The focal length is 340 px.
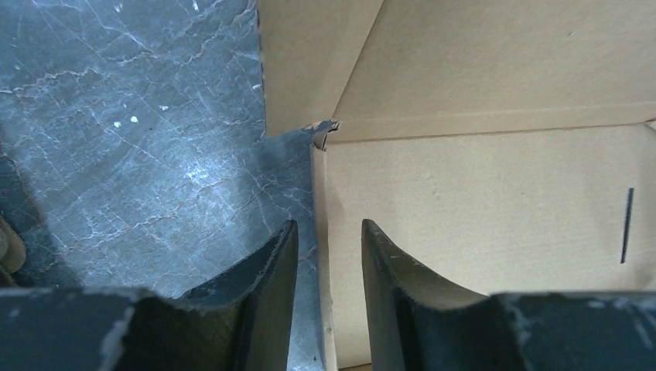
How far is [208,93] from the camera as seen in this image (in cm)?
14.9

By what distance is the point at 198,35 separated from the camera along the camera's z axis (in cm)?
14.4

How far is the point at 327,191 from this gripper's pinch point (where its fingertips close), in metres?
0.03

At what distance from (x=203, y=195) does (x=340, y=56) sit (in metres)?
0.10

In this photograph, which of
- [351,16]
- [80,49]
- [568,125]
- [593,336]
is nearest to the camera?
[593,336]

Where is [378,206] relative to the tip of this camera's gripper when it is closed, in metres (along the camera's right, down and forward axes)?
(0.026, -0.008, 0.026)

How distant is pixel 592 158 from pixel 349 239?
0.504ft

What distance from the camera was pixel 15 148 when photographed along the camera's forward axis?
13.8 centimetres

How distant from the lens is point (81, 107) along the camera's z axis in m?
0.14

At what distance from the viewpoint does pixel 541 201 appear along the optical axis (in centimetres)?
19.4

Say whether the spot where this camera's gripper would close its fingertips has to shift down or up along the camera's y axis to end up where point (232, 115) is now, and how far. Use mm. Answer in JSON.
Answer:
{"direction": "up", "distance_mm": 51}

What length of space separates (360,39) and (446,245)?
14.1cm

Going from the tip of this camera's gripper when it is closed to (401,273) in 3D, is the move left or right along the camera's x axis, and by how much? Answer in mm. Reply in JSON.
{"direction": "right", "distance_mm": 20}

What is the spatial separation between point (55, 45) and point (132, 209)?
0.07 m

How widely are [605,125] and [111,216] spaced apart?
26.8 centimetres

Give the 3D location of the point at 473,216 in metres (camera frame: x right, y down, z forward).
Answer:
(0.079, 0.017, 0.187)

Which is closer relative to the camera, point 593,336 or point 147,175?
point 593,336

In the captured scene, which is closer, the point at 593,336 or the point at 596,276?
the point at 593,336

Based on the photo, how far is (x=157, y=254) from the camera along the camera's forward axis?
0.16 meters

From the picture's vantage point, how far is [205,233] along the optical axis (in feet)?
0.53

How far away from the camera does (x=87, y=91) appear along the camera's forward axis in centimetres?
14.0

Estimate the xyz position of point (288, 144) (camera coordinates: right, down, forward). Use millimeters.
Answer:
(-21, -20, 160)

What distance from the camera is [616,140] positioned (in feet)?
0.65

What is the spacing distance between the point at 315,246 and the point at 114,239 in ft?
0.31

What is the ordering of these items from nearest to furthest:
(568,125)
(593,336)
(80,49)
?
(593,336) < (80,49) < (568,125)

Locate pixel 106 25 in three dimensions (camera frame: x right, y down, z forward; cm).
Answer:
(-9.4, -6.7, 13.7)

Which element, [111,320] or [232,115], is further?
[232,115]
